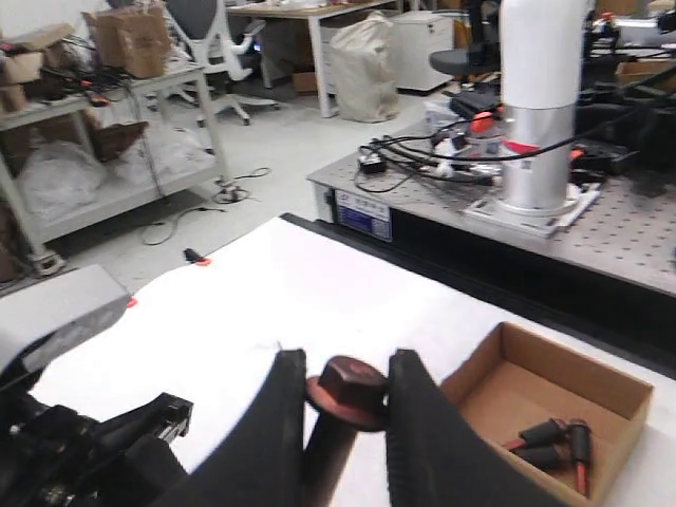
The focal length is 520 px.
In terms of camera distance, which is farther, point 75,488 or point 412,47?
point 412,47

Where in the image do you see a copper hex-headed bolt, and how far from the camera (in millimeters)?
(349, 389), 98 millimeters

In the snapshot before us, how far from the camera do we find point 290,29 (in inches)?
164.64

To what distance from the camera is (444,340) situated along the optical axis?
629mm

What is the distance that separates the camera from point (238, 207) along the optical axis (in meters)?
2.71

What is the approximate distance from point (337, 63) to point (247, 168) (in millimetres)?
967

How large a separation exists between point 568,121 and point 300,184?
225.2 centimetres

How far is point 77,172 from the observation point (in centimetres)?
248.7

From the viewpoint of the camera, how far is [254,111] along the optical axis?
161.81 inches

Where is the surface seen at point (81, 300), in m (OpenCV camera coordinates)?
(-0.116, 0.031, 0.230)

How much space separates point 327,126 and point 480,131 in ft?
9.35

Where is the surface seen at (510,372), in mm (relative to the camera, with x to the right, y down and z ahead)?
(185, 157, 571)

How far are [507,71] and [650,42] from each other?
35.06 inches

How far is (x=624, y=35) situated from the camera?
1.33 m

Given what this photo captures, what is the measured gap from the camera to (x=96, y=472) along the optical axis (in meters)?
0.22

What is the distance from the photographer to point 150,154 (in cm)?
259.7

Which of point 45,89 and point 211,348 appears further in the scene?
point 45,89

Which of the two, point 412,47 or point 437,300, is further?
point 412,47
